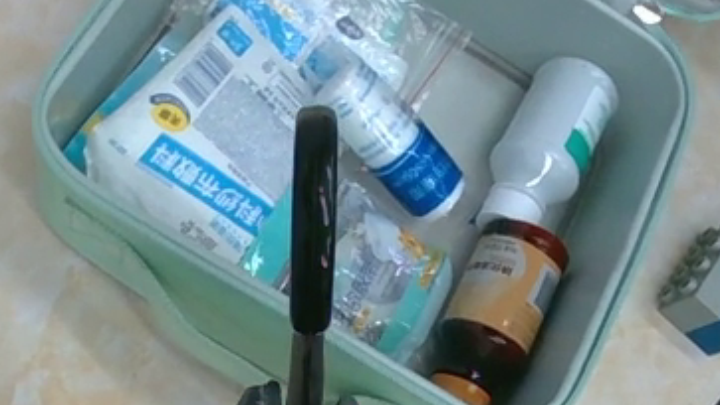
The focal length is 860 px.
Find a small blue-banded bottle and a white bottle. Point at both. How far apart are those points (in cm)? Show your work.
Small blue-banded bottle: at (381, 128), depth ≈ 40.6 cm
White bottle: at (546, 147), depth ≈ 42.2 cm
Difference across the image ≈ 8.3 cm
Depth difference = 42.2 − 40.6 = 1.6 cm
Total distance = √(difference across the image² + depth difference²) = √(8.3² + 1.6²) = 8.5 cm
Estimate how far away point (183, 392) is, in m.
0.399
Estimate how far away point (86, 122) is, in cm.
37.1
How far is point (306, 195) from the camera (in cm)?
11.4
